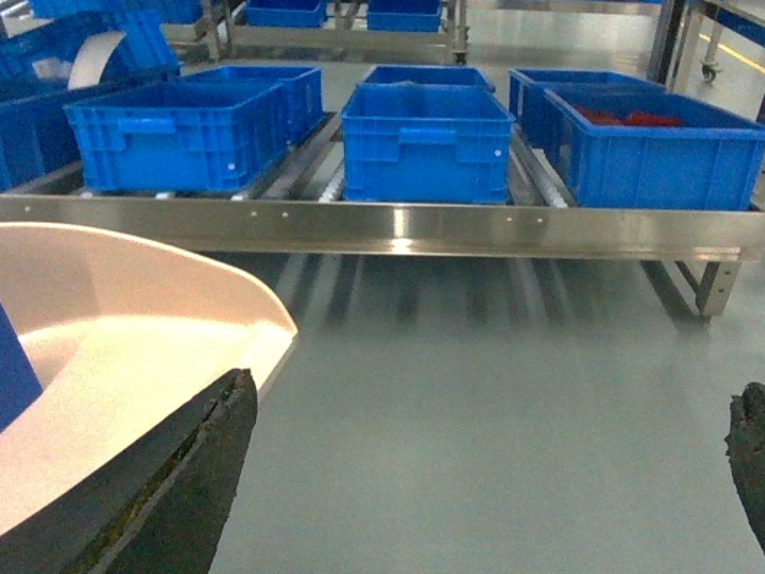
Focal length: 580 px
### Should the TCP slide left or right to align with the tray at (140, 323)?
Left.

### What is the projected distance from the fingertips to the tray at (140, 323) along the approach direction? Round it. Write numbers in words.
Six inches.

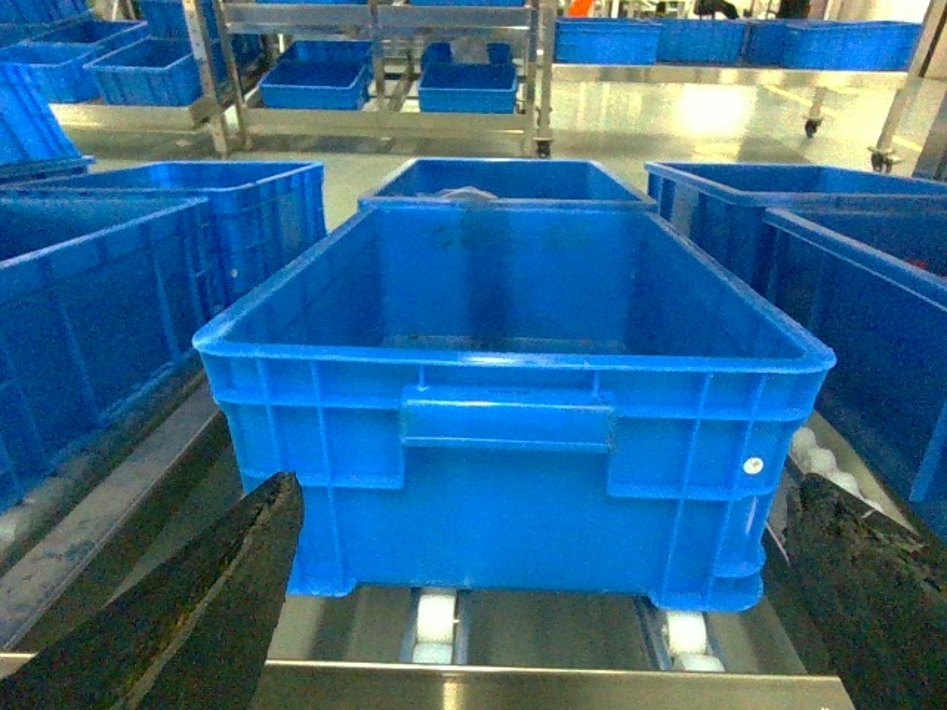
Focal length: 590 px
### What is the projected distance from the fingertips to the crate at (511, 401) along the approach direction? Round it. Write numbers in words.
Six inches.

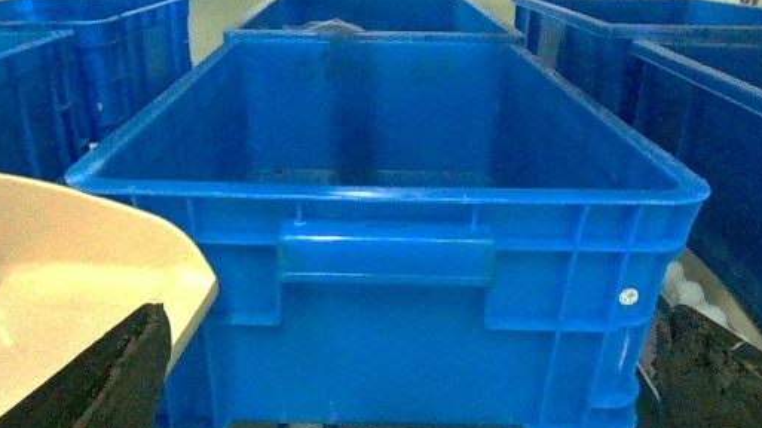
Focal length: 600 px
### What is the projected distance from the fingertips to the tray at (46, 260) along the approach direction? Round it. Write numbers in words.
Six inches.

